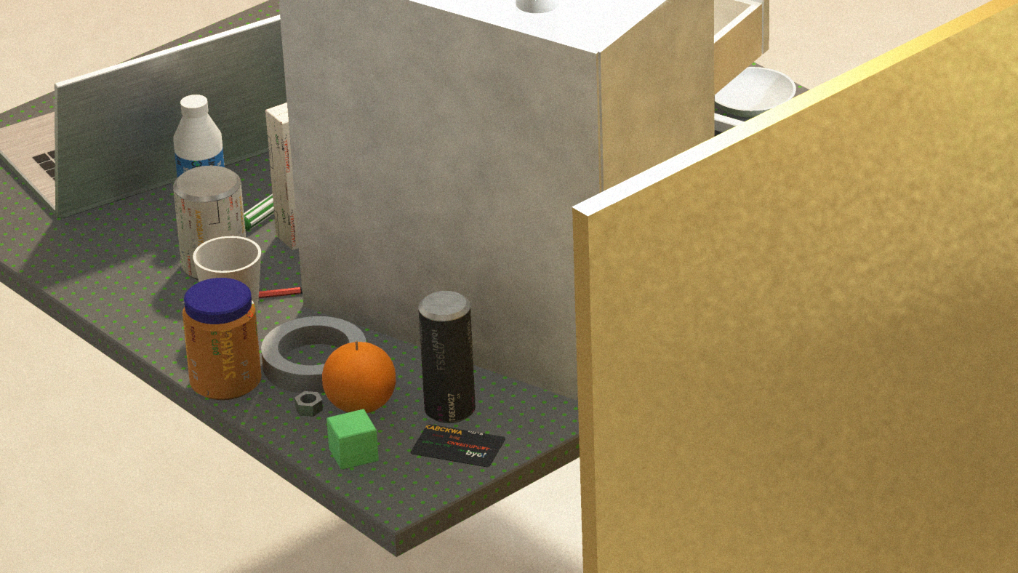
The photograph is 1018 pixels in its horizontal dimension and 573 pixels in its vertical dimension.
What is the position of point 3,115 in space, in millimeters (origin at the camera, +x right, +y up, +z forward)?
(-606, 205, 4115)

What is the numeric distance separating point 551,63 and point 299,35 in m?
0.316

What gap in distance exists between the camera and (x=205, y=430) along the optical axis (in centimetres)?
488.8

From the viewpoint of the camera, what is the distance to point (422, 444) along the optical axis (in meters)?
3.512

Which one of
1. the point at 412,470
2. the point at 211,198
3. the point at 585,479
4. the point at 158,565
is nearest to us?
the point at 585,479

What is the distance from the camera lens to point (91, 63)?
5807mm

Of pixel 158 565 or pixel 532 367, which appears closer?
pixel 532 367

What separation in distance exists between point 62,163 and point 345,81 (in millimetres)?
463

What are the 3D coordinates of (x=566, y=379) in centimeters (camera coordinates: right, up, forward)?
(6.0, -9.6, 356.3)

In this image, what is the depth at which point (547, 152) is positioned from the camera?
342.4cm

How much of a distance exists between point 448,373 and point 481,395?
0.292ft

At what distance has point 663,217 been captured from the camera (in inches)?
116.91

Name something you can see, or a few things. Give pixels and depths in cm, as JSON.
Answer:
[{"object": "jar", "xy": [221, 339], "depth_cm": 354.5}]

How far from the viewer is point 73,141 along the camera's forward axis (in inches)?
150.99

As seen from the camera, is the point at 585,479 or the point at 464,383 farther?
the point at 464,383

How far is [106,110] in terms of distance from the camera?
12.566ft

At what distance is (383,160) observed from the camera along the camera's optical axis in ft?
11.681

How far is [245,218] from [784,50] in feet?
6.788
